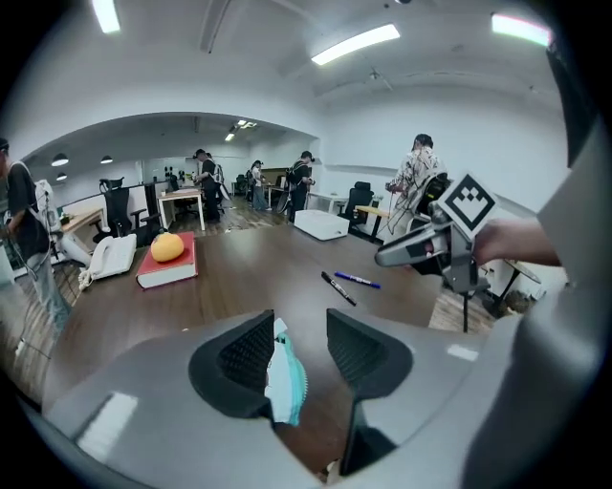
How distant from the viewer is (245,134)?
4.741 m

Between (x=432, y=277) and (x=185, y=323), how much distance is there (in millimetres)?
792

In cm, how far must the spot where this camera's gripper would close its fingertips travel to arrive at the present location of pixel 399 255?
15.7

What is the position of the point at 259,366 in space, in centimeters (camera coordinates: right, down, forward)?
(-3.1, 9.4, 8.5)

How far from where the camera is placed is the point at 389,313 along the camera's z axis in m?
0.297

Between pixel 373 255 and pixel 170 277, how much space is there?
0.728 meters

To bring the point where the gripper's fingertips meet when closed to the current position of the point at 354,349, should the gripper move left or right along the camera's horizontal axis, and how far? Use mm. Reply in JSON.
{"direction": "right", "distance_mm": 24}

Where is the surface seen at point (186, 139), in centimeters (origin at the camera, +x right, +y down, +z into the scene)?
(-411.4, -364.5, 365.9)

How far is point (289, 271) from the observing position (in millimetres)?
434

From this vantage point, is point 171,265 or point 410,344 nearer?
point 410,344

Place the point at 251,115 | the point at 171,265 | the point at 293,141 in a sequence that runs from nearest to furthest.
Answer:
1. the point at 171,265
2. the point at 251,115
3. the point at 293,141

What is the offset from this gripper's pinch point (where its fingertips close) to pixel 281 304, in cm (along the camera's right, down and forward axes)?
(-5.4, 9.3, 20.4)

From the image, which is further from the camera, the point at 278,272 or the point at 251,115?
the point at 251,115

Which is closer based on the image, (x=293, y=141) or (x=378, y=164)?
(x=378, y=164)

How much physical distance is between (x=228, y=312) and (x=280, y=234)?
48.7 centimetres

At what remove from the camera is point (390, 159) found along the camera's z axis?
215.2 centimetres

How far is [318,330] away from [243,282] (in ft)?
0.762

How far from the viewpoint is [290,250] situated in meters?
0.565

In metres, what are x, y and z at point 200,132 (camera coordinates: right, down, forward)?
(-3.688, -3.979, 3.805)

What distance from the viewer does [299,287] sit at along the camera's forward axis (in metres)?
0.376

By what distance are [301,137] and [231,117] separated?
2025 mm

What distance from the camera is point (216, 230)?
255.2 cm

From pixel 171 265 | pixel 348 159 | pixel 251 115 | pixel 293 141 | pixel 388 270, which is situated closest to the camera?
pixel 171 265

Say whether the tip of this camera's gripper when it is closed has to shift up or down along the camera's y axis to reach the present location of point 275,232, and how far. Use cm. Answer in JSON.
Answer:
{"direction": "up", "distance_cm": 9.8}

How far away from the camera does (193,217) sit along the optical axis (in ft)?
10.424

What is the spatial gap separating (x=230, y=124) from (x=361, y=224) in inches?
212.68

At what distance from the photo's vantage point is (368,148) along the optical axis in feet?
7.858
